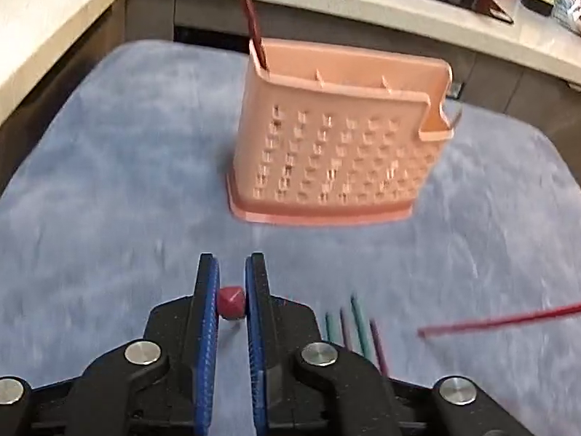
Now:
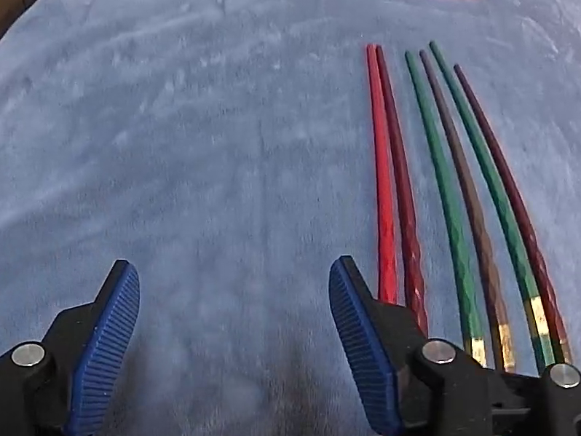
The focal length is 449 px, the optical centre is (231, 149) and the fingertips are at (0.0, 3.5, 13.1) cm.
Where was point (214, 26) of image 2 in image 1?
[154, 287]
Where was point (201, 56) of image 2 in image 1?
[141, 323]
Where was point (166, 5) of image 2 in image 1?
[110, 251]
